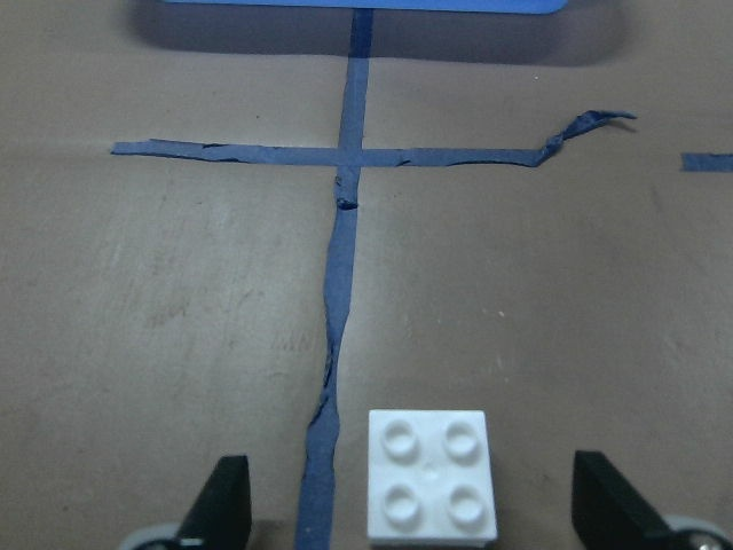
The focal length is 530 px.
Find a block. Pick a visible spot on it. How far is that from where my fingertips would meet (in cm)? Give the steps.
Where the fingertips would meet: pixel (409, 470), depth ≈ 16.0 cm
Block: pixel (431, 489), depth ≈ 13.3 cm
Ahead = object depth − fingertip depth = 13.3 − 16.0 = -2.7 cm
Right of the fingertips ≈ 0.4 cm
Down from the fingertips ≈ -0.5 cm
Total distance = √(ahead² + right² + down²) = √((-2.7)² + 0.4² + (-0.5)²) = 2.8 cm
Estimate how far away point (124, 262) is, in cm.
19.8
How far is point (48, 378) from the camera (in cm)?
17.4
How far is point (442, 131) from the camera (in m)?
0.229
